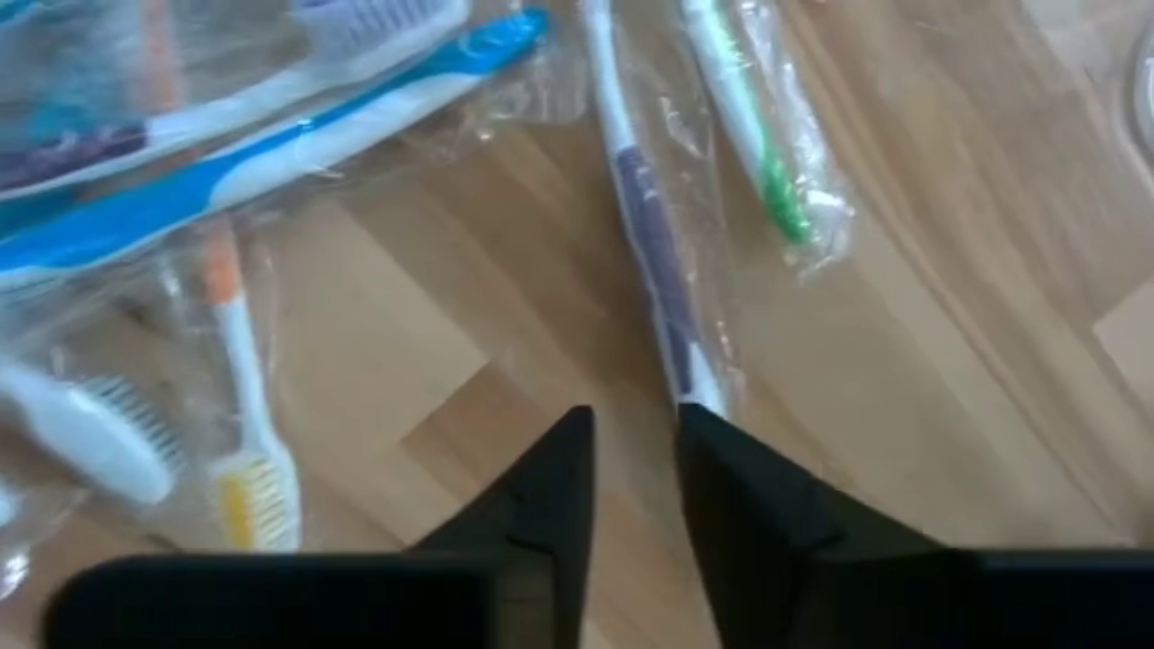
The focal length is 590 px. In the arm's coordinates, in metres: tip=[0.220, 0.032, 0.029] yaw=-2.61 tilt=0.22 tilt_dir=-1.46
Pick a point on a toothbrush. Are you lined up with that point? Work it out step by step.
Toothbrush: pixel (101, 231)
Where the gripper would land: (619, 376)
Error right in the picture ≈ -0.098 m
Error up in the picture ≈ 0.035 m
Picture right, in the arm's axes = (cos(yaw), sin(yaw)) = (cos(-2.61), sin(-2.61)) = (-0.862, -0.507)
Picture up, in the arm's axes = (-sin(yaw), cos(yaw)) = (0.507, -0.862)
Move = error right × picture right + error up × picture up = -0.098 × (-0.862, -0.507) + 0.035 × (0.507, -0.862) = (0.102, 0.020) m
Goal = tip + move = (0.220, 0.032) + (0.102, 0.020) = (0.322, 0.052) m
Length of the move = √(0.102² + 0.020²) = 0.104 m
Lined up (within 0.02 m)? 0.104 ≥ 0.02, so no
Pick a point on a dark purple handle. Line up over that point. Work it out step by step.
Dark purple handle: pixel (646, 219)
Where the gripper would land: (619, 376)
Error right in the picture ≈ 0.005 m
Error up in the picture ≈ 0.038 m
Picture right, in the arm's axes = (cos(yaw), sin(yaw)) = (cos(-2.61), sin(-2.61)) = (-0.862, -0.507)
Picture up, in the arm's axes = (-sin(yaw), cos(yaw)) = (0.507, -0.862)
Move = error right × picture right + error up × picture up = 0.005 × (-0.862, -0.507) + 0.038 × (0.507, -0.862) = (0.015, -0.035) m
Goal = tip + move = (0.220, 0.032) + (0.015, -0.035) = (0.235, -0.003) m
Length of the move = √(0.015² + (-0.035)²) = 0.038 m
Lined up before the move (within 0.02 m)? 0.038 ≥ 0.02, so no
